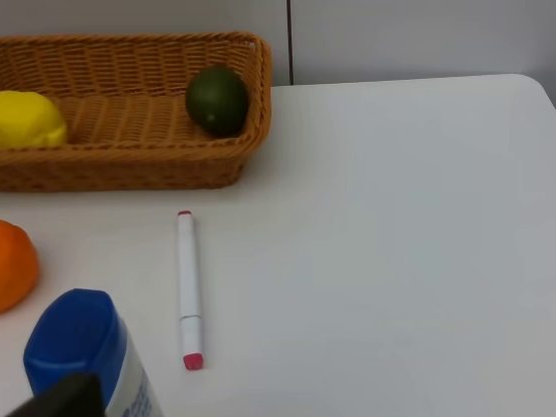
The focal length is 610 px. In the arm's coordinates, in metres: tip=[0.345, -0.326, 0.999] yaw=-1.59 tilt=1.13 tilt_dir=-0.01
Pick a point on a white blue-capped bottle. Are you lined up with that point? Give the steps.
White blue-capped bottle: pixel (82, 339)
Going straight down, the gripper lands: below the picture
Offset right in the picture ≈ -0.096 m
Offset up in the picture ≈ 0.081 m
Picture right, in the arm's axes = (cos(yaw), sin(yaw)) = (cos(-1.59), sin(-1.59)) = (-0.019, -1.000)
Picture up, in the arm's axes = (-sin(yaw), cos(yaw)) = (1.000, -0.019)
Move = offset right × picture right + offset up × picture up = -0.096 × (-0.019, -1.000) + 0.081 × (1.000, -0.019) = (0.083, 0.094) m
New position = tip + move = (0.345, -0.326) + (0.083, 0.094) = (0.428, -0.232) m
Length of the move = √(0.083² + 0.094²) = 0.125 m
Lined up (within 0.02 m)? 0.125 ≥ 0.02, so no
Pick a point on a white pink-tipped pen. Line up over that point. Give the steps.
White pink-tipped pen: pixel (190, 290)
Going straight down, the gripper lands: below the picture
Offset right in the picture ≈ -0.089 m
Offset up in the picture ≈ 0.219 m
Picture right, in the arm's axes = (cos(yaw), sin(yaw)) = (cos(-1.59), sin(-1.59)) = (-0.019, -1.000)
Picture up, in the arm's axes = (-sin(yaw), cos(yaw)) = (1.000, -0.019)
Move = offset right × picture right + offset up × picture up = -0.089 × (-0.019, -1.000) + 0.219 × (1.000, -0.019) = (0.221, 0.085) m
New position = tip + move = (0.345, -0.326) + (0.221, 0.085) = (0.566, -0.241) m
Length of the move = √(0.221² + 0.085²) = 0.237 m
Lined up before the move (within 0.02 m)? 0.237 ≥ 0.02, so no
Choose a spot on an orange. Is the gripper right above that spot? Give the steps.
Orange: pixel (11, 263)
Going straight down, the gripper lands: below the picture
Offset right in the picture ≈ -0.211 m
Offset up in the picture ≈ 0.225 m
Picture right, in the arm's axes = (cos(yaw), sin(yaw)) = (cos(-1.59), sin(-1.59)) = (-0.019, -1.000)
Picture up, in the arm's axes = (-sin(yaw), cos(yaw)) = (1.000, -0.019)
Move = offset right × picture right + offset up × picture up = -0.211 × (-0.019, -1.000) + 0.225 × (1.000, -0.019) = (0.229, 0.207) m
New position = tip + move = (0.345, -0.326) + (0.229, 0.207) = (0.574, -0.119) m
Length of the move = √(0.229² + 0.207²) = 0.309 m
Lined up (within 0.02 m)? 0.309 ≥ 0.02, so no
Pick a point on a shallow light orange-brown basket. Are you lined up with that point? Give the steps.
Shallow light orange-brown basket: pixel (124, 169)
Going straight down, the gripper lands: below the picture
Offset right in the picture ≈ -0.154 m
Offset up in the picture ≈ 0.331 m
Picture right, in the arm's axes = (cos(yaw), sin(yaw)) = (cos(-1.59), sin(-1.59)) = (-0.019, -1.000)
Picture up, in the arm's axes = (-sin(yaw), cos(yaw)) = (1.000, -0.019)
Move = offset right × picture right + offset up × picture up = -0.154 × (-0.019, -1.000) + 0.331 × (1.000, -0.019) = (0.334, 0.148) m
New position = tip + move = (0.345, -0.326) + (0.334, 0.148) = (0.679, -0.178) m
Length of the move = √(0.334² + 0.148²) = 0.365 m
Lined up (within 0.02 m)? 0.365 ≥ 0.02, so no
